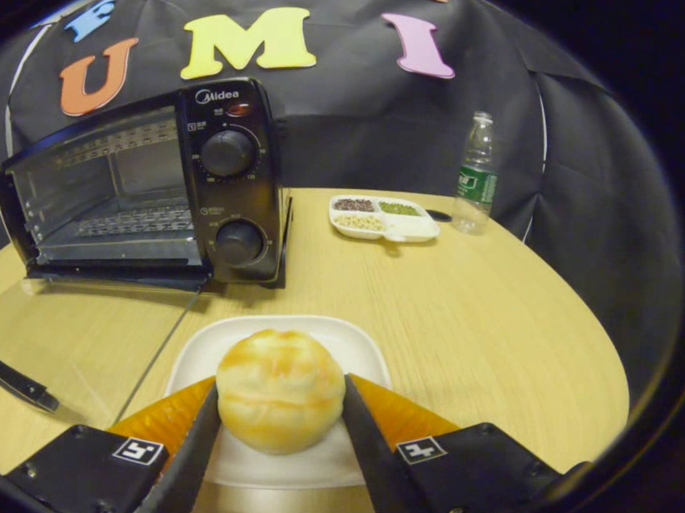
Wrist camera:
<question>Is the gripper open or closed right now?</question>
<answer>The gripper is partly open, with its fingers on either side of a bun.</answer>
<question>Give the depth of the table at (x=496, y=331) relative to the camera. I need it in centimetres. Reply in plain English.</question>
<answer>The distance between the lens and the table at (x=496, y=331) is 21.5 cm.</answer>
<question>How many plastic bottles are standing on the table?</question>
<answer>There is one plastic bottle on the table.</answer>
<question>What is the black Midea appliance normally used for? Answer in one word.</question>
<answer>Baking</answer>
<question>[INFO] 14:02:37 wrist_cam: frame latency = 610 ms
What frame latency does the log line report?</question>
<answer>The log line reports a frame latency of 610 ms.</answer>
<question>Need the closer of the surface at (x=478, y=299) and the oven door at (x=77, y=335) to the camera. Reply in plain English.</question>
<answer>Comparing how far the surface at (x=478, y=299) and the oven door at (x=77, y=335) are from the camera, the nearer is the oven door at (x=77, y=335).</answer>
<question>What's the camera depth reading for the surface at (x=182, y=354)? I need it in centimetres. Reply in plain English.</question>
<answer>From the lens, the surface at (x=182, y=354) is about 15.1 cm away.</answer>
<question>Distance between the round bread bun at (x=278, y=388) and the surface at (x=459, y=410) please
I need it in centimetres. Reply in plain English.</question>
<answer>Between the round bread bun at (x=278, y=388) and the surface at (x=459, y=410), the distance is 12.9 cm.</answer>
